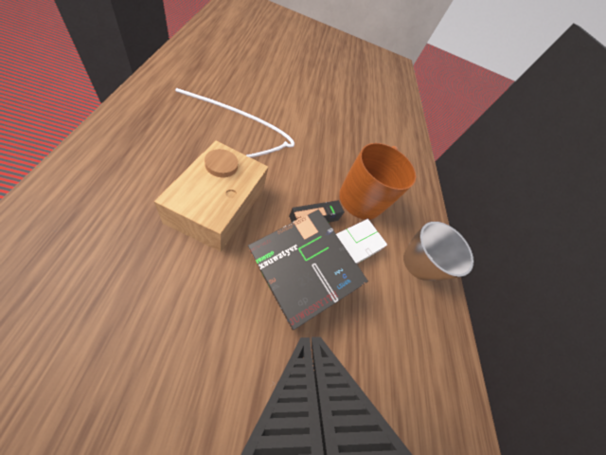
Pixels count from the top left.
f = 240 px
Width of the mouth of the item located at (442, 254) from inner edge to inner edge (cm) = 6
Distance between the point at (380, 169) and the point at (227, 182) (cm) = 21
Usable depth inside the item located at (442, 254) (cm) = 5
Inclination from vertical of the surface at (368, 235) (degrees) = 90
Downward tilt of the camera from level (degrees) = 56
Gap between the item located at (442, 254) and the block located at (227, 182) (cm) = 19
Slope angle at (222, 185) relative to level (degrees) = 1
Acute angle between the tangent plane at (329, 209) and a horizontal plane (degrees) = 1
